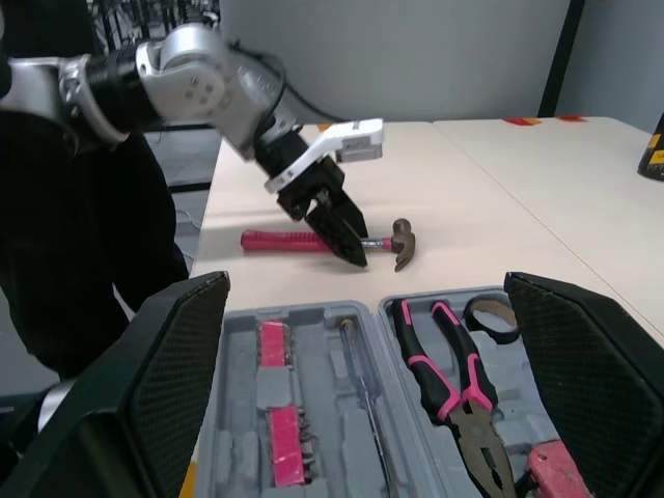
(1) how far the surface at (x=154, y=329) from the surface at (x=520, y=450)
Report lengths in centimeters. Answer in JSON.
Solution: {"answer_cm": 23.5}
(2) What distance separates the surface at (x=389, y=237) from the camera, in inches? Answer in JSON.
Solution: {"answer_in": 17.0}
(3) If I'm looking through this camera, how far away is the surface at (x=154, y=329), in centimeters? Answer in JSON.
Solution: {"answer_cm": 6.9}
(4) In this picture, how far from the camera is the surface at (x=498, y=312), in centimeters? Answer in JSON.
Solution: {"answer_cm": 32.3}
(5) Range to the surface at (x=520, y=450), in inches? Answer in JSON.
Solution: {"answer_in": 9.0}
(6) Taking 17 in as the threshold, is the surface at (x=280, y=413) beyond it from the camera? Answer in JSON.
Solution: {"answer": false}
